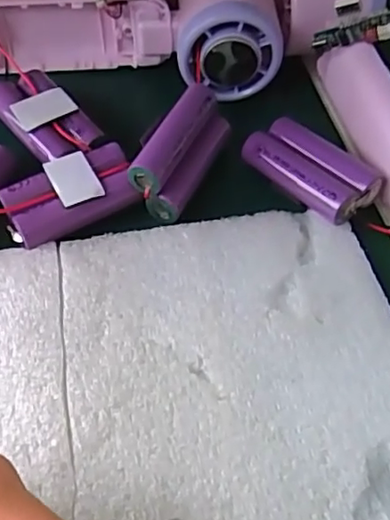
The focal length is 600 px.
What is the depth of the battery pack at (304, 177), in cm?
29.9
